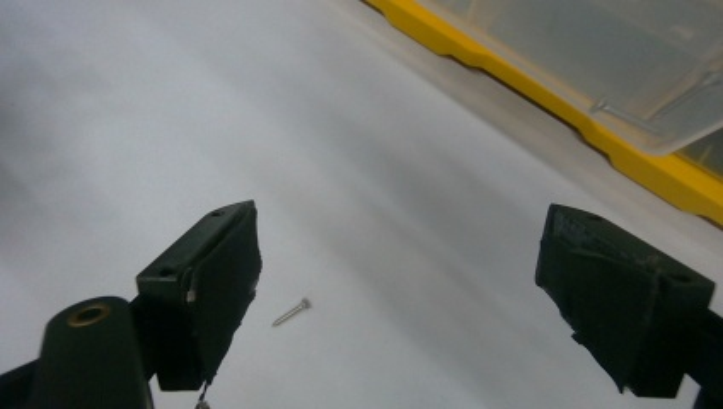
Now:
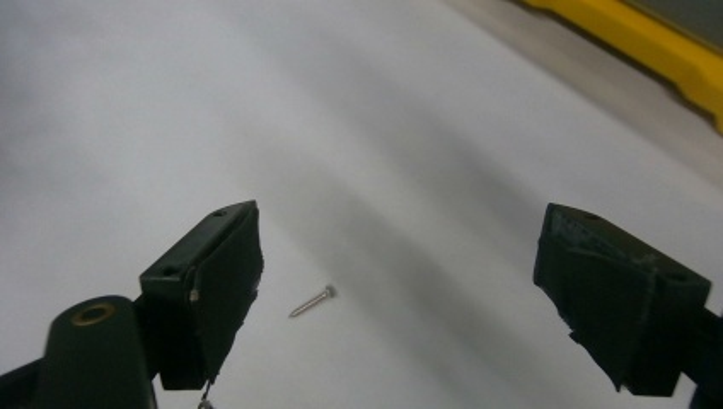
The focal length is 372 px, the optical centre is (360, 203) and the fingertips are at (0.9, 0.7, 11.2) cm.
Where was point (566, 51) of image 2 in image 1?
[498, 102]
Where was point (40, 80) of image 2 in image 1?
[56, 131]
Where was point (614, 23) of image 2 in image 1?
[529, 82]
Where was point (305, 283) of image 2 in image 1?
[286, 296]
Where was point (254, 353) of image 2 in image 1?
[241, 359]
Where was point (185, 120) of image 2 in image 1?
[184, 161]
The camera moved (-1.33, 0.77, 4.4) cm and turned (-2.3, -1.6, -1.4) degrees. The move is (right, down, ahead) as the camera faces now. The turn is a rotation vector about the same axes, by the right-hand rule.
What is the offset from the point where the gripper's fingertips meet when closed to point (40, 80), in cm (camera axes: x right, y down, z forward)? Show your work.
Same point in image 1: (56, 131)
Lens distortion: small
Corrected for the turn = (56, 131) rotated by (2.3, 1.6, 1.4) degrees = (72, 110)
Shift in x = 72 - 40 = 32 px
Pixels from centre = 72 - 360 = -288 px
Depth = (focal length * move right - pixels from centre * move ahead) / shift = (372 * (-1.33) - (-288) * 4.4) / 32 = (-494.76 - (-1267.2)) / 32 = 772.44 / 32 = 24.1 cm
Right of the camera ~ -21.0 cm
Down from the camera ~ -8.1 cm
From the fingertips = (right, down, depth) - fingertips = (-21.0, -8.1, 24.1) - (0.9, 0.7, 11.2) = (-21.9, -8.8, 12.9) cm
Would closing now pinch that exact spot? no
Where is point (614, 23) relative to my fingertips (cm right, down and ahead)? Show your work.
Same point in image 1: (529, 82)
Lens distortion: small
Corrected for the turn = (529, 82) rotated by (2.3, 1.6, 1.4) degrees = (547, 68)
Shift in x = 547 - 614 = -67 px
Pixels from centre = 547 - 360 = 187 px
Depth = (focal length * move right - pixels from centre * move ahead) / shift = (372 * (-1.33) - 187 * 4.4) / (-67) = (-494.76 - 822.8) / (-67) = -1317.56 / (-67) = 19.7 cm
Right of the camera ~ 13.6 cm
Down from the camera ~ -9.7 cm
From the fingertips = (right, down, depth) - fingertips = (13.6, -9.7, 19.7) - (0.9, 0.7, 11.2) = (12.7, -10.4, 8.5) cm
Would closing now pinch that exact spot? no
